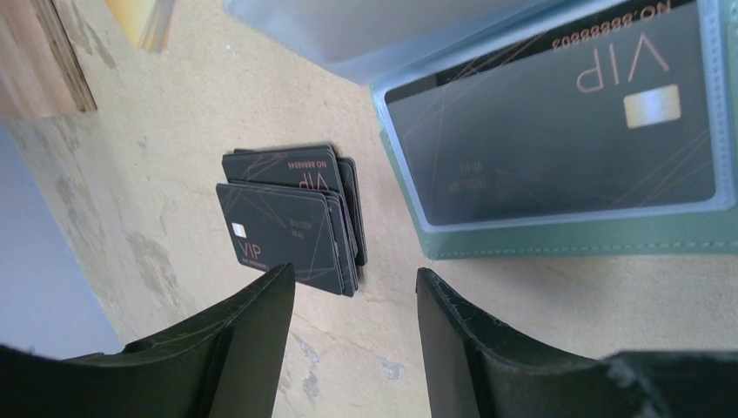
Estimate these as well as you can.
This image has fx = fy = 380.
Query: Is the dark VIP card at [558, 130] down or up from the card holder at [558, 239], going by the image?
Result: up
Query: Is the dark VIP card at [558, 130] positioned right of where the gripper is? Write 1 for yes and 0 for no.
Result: 1
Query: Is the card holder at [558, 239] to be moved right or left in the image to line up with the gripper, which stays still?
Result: left
